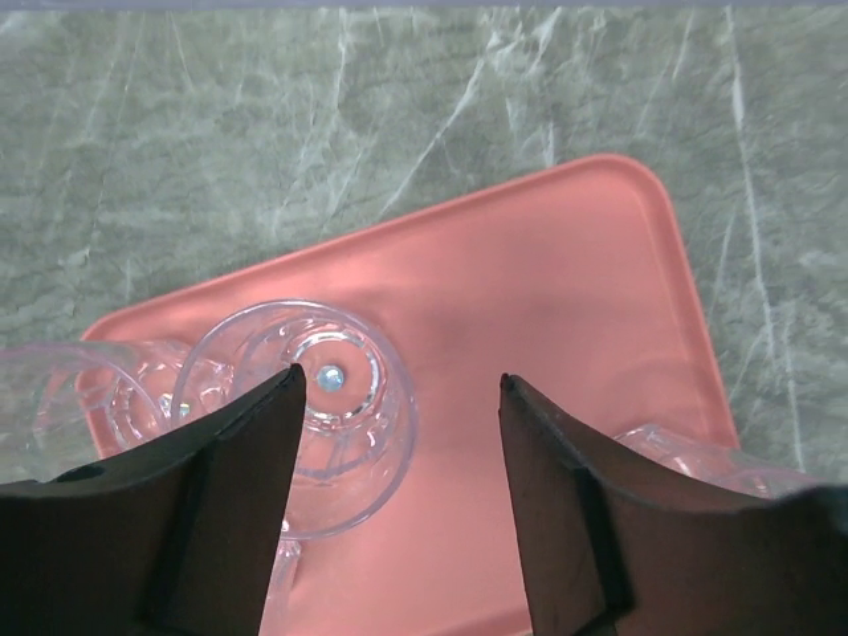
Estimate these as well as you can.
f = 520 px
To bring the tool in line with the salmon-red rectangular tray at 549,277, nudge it right.
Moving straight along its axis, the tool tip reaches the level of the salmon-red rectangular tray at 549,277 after 10 centimetres.
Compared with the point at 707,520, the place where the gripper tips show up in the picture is higher.
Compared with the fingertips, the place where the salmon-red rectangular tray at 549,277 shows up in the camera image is higher.
